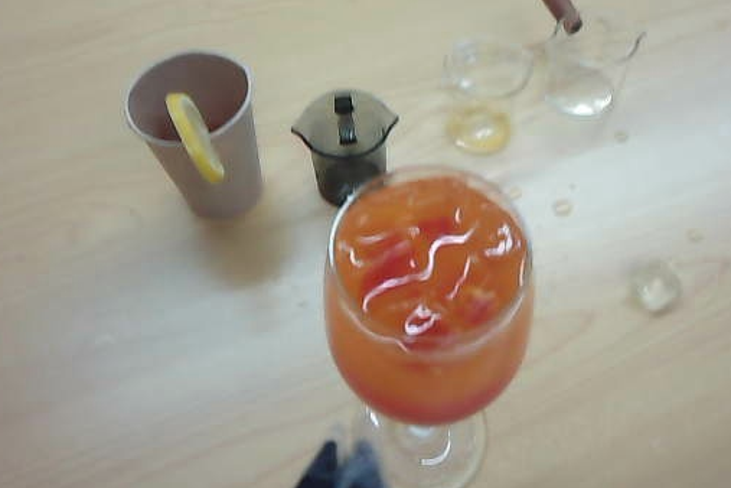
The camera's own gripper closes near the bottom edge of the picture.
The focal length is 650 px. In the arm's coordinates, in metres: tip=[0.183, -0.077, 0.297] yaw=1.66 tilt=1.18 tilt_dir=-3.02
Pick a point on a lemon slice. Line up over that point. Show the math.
Lemon slice: pixel (185, 114)
Where the gripper would land: below the image
Offset right in the image ~ -0.118 m
Offset up in the image ~ 0.219 m
Image right, in the arm's axes = (cos(yaw), sin(yaw)) = (cos(1.66), sin(1.66)) = (-0.089, 0.996)
Image up, in the arm's axes = (-sin(yaw), cos(yaw)) = (-0.996, -0.089)
Move = offset right * image right + offset up * image up = -0.118 * (-0.089, 0.996) + 0.219 * (-0.996, -0.089) = (-0.208, -0.137) m
New position = tip + move = (0.183, -0.077) + (-0.208, -0.137) = (-0.025, -0.214) m
Distance to move = sqrt((-0.208)**2 + (-0.137)**2) = 0.249 m
Already lined up (within 0.02 m)? 0.249 >= 0.02, so no
